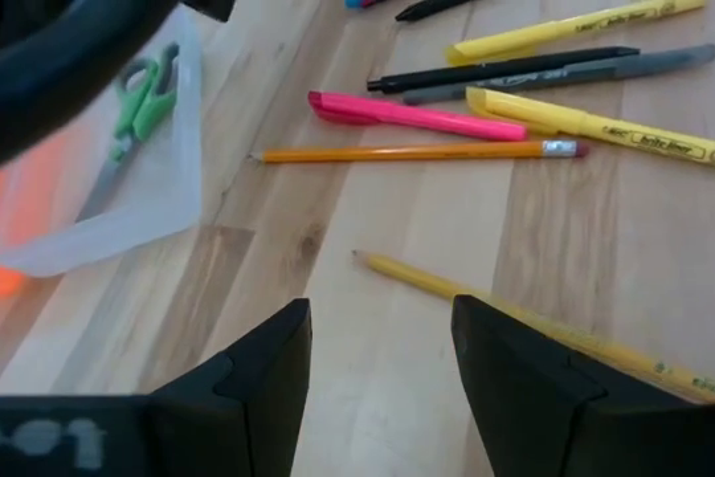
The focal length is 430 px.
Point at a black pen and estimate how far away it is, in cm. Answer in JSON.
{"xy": [503, 70], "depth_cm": 23.7}
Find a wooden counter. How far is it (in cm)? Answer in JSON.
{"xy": [450, 240], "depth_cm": 20.5}
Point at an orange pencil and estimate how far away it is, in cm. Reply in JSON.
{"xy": [419, 151], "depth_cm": 23.2}
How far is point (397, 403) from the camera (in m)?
0.18
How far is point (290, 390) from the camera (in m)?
0.08
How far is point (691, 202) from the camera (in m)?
0.18
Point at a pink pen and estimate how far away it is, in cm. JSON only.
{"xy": [415, 118], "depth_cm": 24.1}
